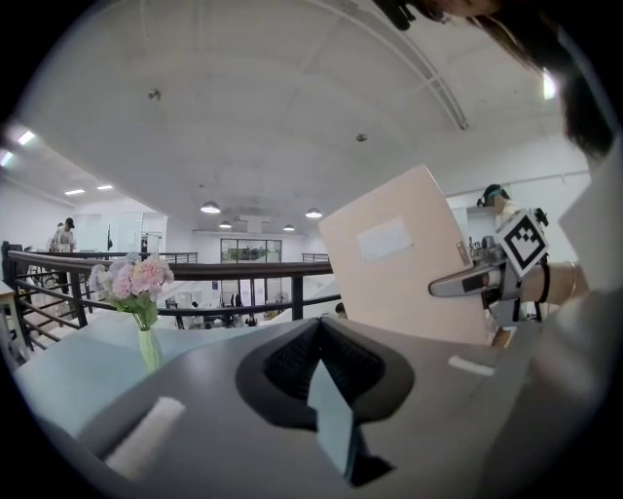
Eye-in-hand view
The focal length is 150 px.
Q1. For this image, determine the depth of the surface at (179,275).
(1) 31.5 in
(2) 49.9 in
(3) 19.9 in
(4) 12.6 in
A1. (3)

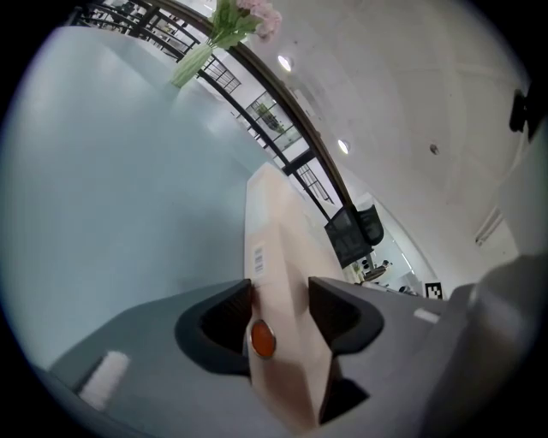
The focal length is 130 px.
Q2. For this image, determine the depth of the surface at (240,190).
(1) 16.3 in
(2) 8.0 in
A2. (2)

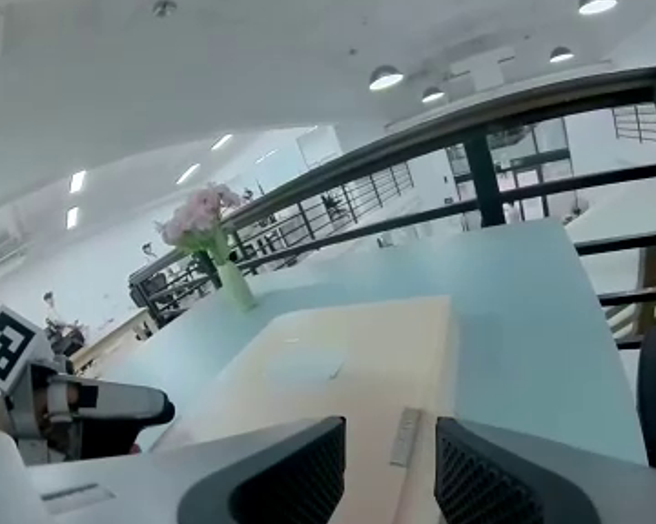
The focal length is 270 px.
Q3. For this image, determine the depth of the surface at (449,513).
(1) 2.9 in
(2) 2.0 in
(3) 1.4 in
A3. (1)

